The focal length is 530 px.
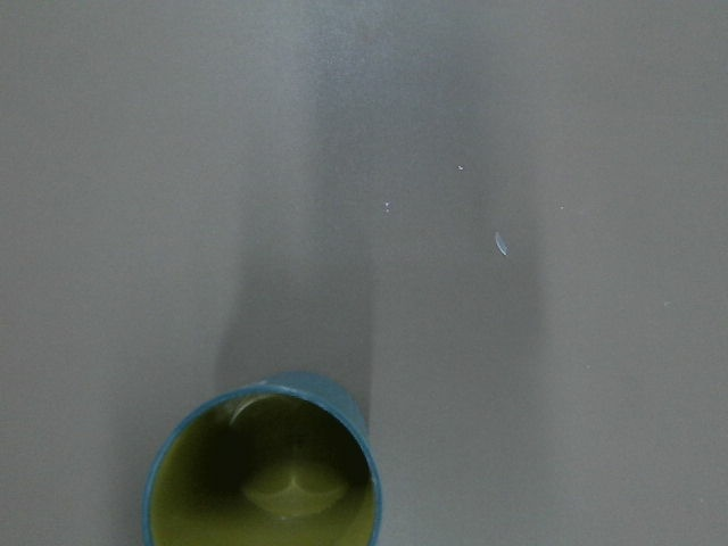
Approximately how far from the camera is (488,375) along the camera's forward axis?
29.4 centimetres

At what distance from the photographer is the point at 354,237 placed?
29.9cm

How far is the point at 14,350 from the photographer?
283 mm

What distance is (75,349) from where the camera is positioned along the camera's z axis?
0.935ft

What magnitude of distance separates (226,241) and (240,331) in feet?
0.167

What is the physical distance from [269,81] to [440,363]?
19.0 centimetres

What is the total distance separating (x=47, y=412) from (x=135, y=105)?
0.578 feet

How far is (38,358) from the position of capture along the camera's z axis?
284 mm

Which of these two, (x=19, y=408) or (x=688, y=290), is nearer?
(x=19, y=408)

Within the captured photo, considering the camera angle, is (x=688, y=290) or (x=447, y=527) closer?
(x=447, y=527)

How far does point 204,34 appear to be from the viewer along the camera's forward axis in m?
0.307

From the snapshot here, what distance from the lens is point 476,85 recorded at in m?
0.312

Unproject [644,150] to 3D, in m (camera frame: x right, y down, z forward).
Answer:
(0.166, -0.072, 0.312)

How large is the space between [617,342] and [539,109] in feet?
0.469

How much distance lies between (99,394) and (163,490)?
4.17 inches

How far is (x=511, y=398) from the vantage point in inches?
11.56

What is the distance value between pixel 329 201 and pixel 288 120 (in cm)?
5.4

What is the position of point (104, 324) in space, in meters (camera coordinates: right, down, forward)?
(-0.143, 0.029, 0.287)

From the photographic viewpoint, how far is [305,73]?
1.010 ft

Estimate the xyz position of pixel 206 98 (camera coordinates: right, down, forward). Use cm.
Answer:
(-9.2, -10.0, 30.3)
